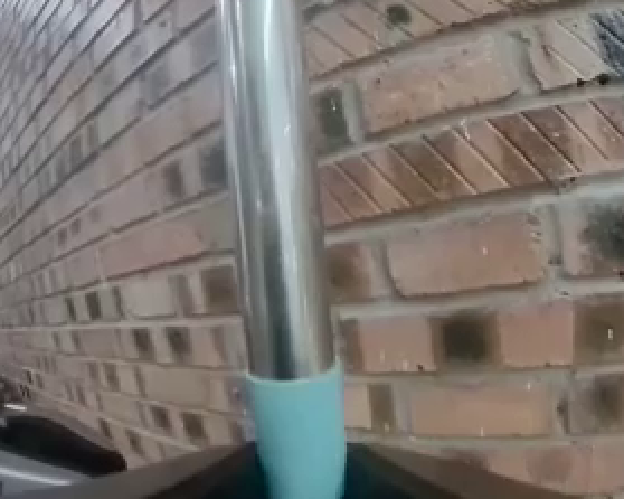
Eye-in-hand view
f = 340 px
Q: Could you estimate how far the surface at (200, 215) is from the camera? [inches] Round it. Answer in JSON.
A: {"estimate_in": 14}
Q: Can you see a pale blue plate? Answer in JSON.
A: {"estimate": false}
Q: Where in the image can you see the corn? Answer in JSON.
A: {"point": null}
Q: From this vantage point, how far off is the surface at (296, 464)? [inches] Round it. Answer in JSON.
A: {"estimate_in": 3}
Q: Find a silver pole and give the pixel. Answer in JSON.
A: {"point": [260, 104]}
